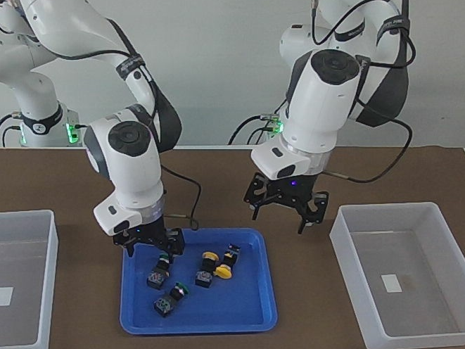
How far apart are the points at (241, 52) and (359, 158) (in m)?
0.73
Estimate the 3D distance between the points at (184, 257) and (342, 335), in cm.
38.6
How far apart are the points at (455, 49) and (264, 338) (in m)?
1.57
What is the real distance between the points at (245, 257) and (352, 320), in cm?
27.0
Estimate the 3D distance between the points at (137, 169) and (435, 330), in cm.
73.8
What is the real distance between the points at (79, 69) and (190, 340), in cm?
127.9
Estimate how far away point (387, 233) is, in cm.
107.5
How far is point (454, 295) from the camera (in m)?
0.96
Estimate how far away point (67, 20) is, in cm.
72.3
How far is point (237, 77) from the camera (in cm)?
179.4
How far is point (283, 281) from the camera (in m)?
1.00
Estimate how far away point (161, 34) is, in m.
1.63
